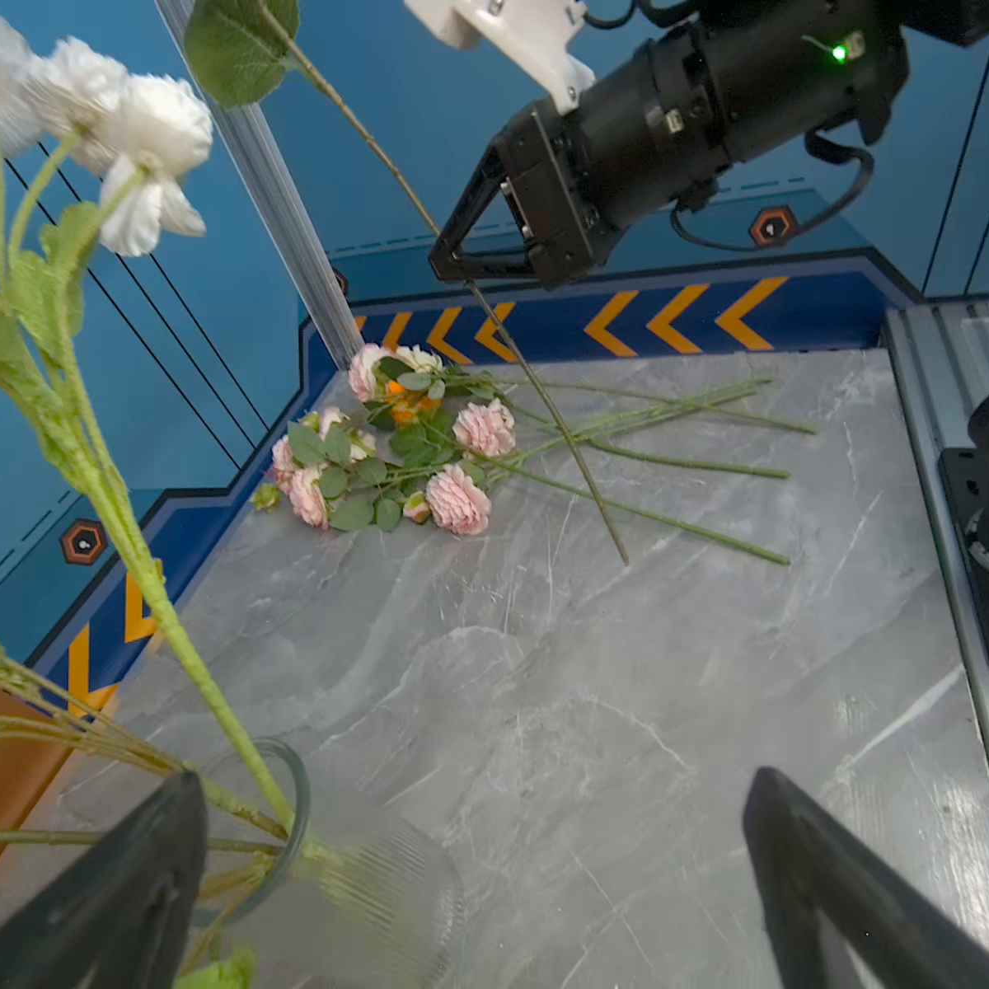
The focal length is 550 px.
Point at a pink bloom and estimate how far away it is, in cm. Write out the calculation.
Pixel: (461, 506)
Endpoints: (432, 477), (482, 531)
Apparent size = sqrt((482 - 432)**2 + (531 - 477)**2) = 74 px
Real size ~ 7.1 cm
Distance = focal length * real size / apparent size = 550 * 7.1 / 74 = 52.8 cm
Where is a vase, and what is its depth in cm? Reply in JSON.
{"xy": [351, 918], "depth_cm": 26.6}
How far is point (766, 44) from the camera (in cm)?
19.6
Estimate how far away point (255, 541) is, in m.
0.662
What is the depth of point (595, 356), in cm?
78.9
